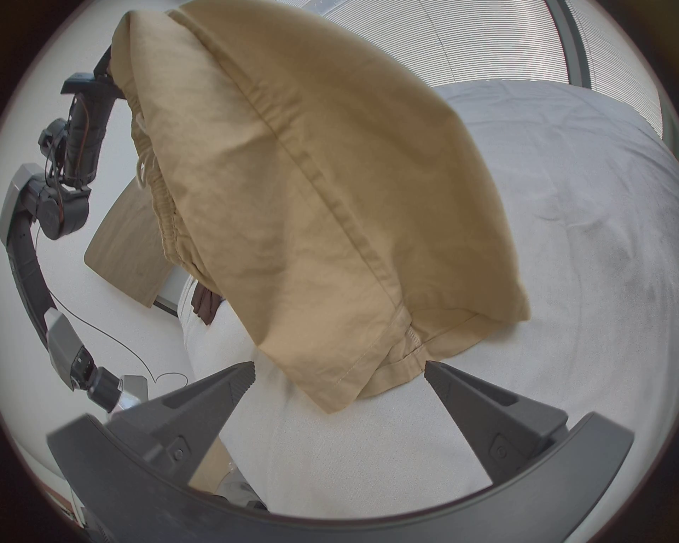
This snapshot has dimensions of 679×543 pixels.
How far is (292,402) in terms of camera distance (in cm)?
18.3

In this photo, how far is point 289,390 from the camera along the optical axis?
0.194 m

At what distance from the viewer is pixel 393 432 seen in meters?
0.121

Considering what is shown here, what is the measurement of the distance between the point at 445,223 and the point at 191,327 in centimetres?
65.4

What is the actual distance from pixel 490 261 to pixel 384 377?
0.129 meters

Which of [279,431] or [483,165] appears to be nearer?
[483,165]

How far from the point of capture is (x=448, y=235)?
114 millimetres

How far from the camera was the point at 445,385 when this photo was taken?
0.069 meters

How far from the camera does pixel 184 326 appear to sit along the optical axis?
513 mm

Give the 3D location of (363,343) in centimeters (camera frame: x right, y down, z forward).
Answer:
(1.8, 5.4, 13.3)

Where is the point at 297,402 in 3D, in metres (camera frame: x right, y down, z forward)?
(-0.047, 0.149, 0.180)

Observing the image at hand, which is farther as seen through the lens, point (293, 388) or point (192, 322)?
point (192, 322)

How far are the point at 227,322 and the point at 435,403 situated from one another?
0.385 m

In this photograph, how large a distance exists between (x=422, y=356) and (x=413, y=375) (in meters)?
0.018

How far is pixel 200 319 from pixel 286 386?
0.402 metres

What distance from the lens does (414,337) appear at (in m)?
0.149

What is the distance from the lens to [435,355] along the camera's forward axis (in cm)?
13.9

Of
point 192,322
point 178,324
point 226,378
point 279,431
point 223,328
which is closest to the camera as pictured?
point 226,378

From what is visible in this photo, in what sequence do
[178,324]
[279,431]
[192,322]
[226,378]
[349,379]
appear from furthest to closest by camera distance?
[178,324] → [192,322] → [279,431] → [349,379] → [226,378]

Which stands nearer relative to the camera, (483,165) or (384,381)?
(483,165)

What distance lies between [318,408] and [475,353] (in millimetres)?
162

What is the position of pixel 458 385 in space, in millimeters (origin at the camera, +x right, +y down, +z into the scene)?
(49, 46, 59)

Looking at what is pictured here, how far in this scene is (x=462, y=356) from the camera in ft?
0.419
